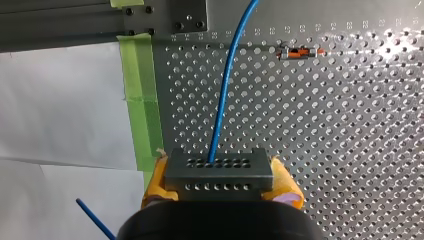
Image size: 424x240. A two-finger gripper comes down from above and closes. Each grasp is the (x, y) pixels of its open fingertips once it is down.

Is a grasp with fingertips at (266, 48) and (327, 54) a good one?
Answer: Yes

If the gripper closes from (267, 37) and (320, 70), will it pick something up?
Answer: Yes

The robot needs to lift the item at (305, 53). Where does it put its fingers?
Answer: [[295, 69], [298, 35]]

